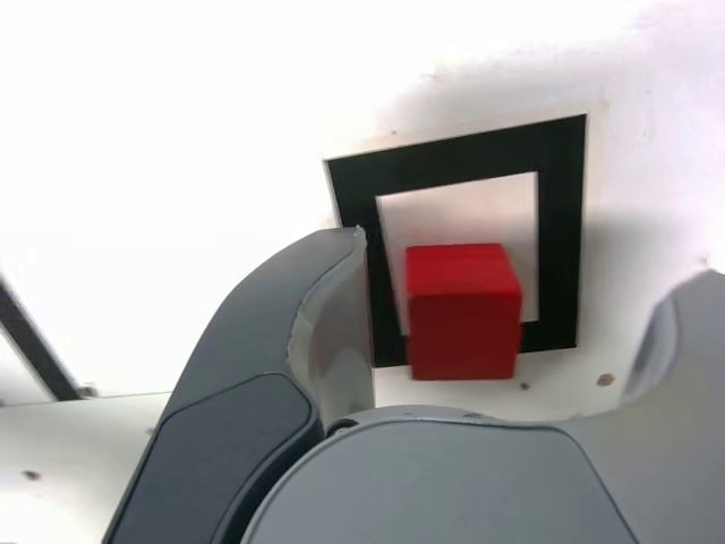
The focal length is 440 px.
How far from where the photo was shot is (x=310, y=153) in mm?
173

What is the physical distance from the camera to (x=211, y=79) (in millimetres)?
162

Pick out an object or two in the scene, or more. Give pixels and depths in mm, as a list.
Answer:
- red cube [463, 309]: 155 mm

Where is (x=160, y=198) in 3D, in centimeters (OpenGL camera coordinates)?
(-8.4, 3.1, -18.7)

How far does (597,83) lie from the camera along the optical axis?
152 millimetres

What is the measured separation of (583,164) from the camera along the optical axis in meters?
0.166

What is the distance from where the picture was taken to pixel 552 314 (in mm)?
199

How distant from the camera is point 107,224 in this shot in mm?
195

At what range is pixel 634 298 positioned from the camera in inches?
7.56

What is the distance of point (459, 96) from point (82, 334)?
0.707 ft

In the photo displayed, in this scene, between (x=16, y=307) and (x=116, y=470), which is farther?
(x=116, y=470)

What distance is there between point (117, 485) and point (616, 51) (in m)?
0.359

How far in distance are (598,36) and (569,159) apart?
0.134 feet

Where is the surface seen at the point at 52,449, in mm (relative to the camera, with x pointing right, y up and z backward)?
(-194, -112, -278)

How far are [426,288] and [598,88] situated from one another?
0.092 metres

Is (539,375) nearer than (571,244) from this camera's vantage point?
No

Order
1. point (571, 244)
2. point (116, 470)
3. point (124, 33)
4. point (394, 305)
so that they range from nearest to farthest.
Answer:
point (124, 33) → point (571, 244) → point (394, 305) → point (116, 470)

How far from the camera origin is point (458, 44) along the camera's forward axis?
15.0 centimetres
